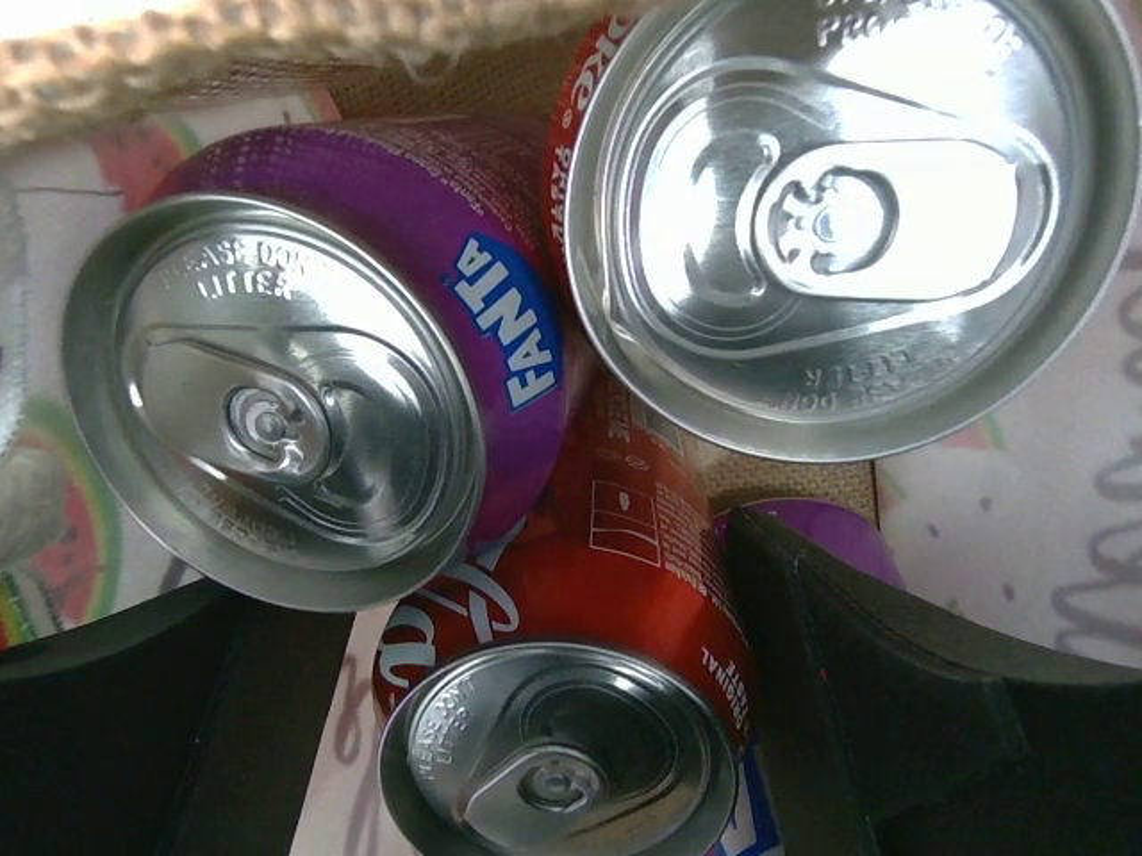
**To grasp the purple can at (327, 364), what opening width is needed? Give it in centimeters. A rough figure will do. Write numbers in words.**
six centimetres

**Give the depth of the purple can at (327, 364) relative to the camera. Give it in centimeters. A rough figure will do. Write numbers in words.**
eight centimetres

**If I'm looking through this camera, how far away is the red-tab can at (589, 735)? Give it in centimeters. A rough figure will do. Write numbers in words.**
ten centimetres

